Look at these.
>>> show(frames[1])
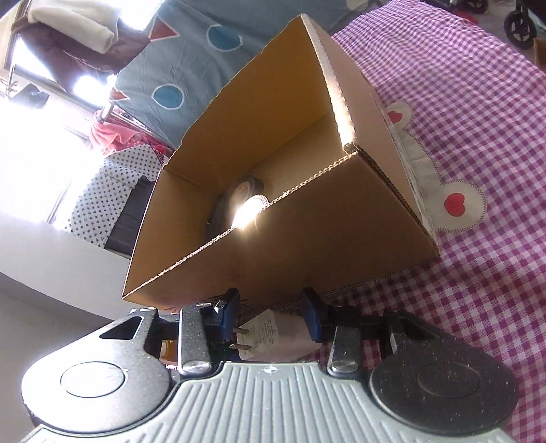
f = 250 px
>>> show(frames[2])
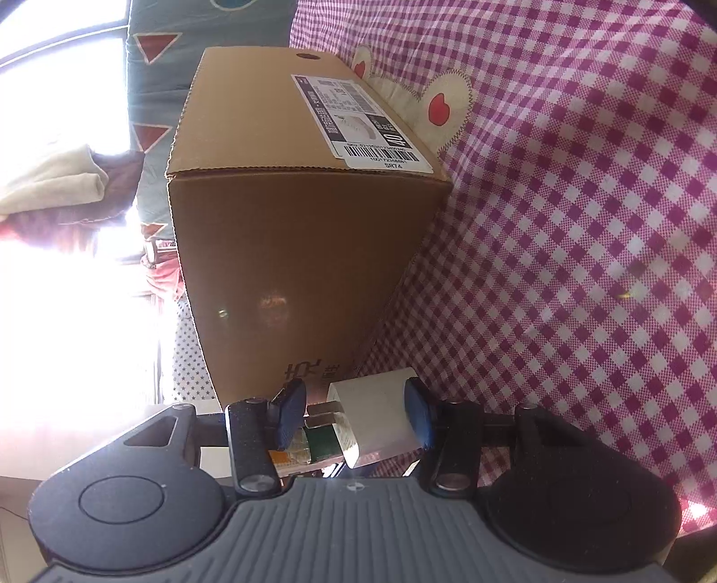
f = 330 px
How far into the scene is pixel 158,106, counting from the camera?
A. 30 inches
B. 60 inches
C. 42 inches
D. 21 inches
C
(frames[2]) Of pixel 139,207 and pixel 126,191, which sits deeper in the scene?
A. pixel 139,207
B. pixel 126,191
A
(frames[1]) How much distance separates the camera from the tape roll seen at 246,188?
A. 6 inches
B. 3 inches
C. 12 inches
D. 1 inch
C
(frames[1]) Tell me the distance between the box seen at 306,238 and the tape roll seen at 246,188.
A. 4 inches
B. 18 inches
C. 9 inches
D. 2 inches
C
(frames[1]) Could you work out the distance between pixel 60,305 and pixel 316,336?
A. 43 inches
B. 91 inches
A
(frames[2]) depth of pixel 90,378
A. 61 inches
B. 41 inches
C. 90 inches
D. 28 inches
A
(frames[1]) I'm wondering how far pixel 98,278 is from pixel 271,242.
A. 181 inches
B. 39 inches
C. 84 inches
B
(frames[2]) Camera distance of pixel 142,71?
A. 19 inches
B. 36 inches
B
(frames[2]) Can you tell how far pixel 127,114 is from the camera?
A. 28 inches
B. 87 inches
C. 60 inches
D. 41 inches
D
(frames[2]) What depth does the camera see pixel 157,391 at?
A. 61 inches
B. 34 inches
A
